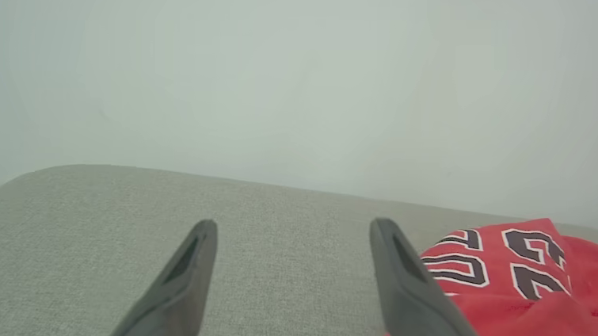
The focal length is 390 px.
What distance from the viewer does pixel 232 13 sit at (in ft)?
1.920

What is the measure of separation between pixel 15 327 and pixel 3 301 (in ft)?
0.105

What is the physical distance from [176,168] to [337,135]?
0.278m

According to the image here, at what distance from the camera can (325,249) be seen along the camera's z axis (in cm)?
34.4

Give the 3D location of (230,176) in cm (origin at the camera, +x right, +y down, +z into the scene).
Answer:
(-11.7, 1.5, 65.9)

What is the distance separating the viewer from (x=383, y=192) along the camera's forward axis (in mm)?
672

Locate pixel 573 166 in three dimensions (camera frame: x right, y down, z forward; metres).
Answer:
(0.474, -0.002, 0.660)

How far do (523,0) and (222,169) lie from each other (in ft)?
1.715

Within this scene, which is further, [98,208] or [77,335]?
[98,208]

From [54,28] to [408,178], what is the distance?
0.609 m

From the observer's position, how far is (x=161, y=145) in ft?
2.102

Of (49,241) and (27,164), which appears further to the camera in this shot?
(27,164)

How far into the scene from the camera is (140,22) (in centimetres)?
58.7

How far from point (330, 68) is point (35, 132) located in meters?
0.501

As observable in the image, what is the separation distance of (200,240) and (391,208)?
0.393 metres

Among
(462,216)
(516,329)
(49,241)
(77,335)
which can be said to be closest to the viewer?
(516,329)

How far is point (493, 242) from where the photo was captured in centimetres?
27.1

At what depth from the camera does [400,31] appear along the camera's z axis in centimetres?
59.6

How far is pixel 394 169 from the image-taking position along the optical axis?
0.660 meters

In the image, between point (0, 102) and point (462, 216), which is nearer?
point (462, 216)

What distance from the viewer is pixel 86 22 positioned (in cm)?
58.5

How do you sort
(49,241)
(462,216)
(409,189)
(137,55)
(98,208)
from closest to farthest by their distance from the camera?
(49,241) < (98,208) < (462,216) < (137,55) < (409,189)

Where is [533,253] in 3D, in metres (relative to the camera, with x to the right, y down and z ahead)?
(0.168, 0.061, 0.267)
